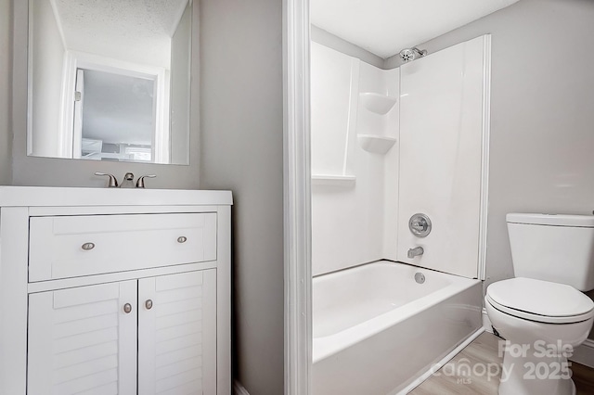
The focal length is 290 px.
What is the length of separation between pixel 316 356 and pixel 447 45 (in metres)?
2.42

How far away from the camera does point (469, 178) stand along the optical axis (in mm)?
2127

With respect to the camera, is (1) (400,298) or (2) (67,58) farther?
(1) (400,298)

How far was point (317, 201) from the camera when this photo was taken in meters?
2.13

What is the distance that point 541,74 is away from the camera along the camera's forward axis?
5.95ft

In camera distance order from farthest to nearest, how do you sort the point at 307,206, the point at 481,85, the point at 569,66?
the point at 481,85, the point at 569,66, the point at 307,206

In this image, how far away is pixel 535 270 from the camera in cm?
167

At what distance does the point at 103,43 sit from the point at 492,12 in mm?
2495

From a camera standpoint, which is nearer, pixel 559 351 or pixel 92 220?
pixel 92 220

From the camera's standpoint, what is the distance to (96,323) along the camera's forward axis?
104 cm

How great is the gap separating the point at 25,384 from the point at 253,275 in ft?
2.63

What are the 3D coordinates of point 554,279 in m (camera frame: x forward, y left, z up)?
(1.61, -1.45, -0.46)

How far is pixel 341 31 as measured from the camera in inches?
87.7

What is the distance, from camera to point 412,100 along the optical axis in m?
2.44

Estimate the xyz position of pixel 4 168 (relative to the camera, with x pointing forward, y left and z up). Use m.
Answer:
(1.23, 1.26, 0.13)

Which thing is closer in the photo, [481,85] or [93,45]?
[93,45]

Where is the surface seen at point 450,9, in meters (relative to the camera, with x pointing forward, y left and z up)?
(2.01, -1.08, 1.32)

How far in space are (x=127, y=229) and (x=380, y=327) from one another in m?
1.15

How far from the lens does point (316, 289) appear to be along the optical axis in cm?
204

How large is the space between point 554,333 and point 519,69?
1.64 meters

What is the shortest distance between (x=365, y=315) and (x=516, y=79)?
1971 millimetres

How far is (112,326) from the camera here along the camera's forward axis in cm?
106

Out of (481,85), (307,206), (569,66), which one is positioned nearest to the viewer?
(307,206)
